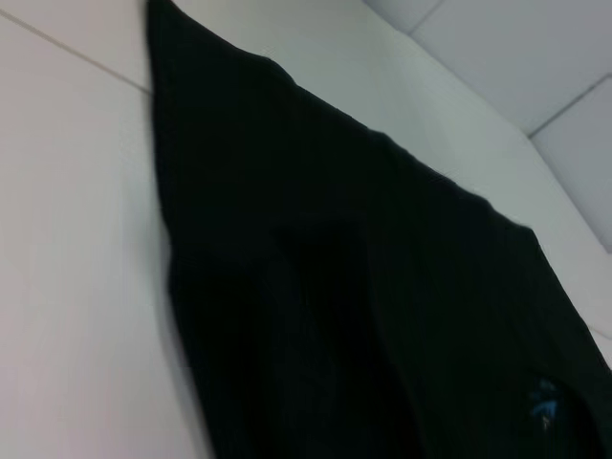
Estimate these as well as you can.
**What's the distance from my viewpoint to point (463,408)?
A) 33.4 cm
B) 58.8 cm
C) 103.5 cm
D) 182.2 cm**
A

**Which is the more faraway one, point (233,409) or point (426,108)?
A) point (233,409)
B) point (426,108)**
B

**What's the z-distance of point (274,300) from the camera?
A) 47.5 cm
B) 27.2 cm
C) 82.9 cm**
B

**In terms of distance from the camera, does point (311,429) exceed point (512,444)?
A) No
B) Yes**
A

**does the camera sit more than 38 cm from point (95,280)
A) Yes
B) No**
B

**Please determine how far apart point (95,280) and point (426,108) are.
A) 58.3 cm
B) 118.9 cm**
A

